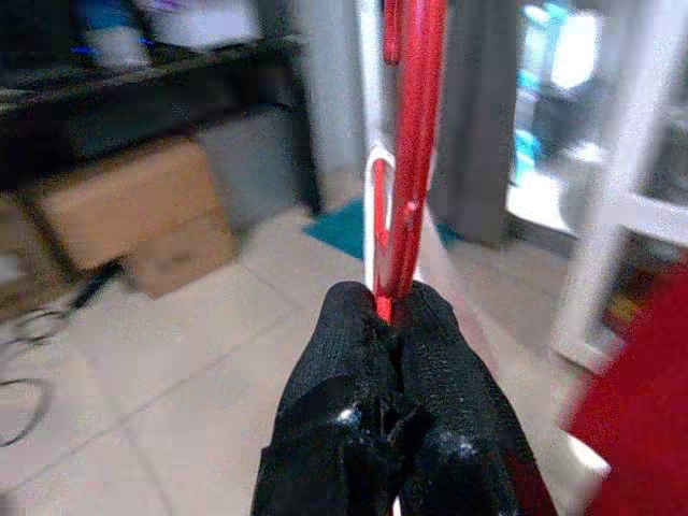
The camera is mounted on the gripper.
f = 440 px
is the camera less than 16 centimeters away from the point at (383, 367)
yes
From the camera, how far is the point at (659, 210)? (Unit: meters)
Depth: 0.733 meters.
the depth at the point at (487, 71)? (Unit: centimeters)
Its depth is about 108.0 centimeters.
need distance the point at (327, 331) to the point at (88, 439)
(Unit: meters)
Somewhere around 1.164 meters.
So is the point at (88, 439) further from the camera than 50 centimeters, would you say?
yes
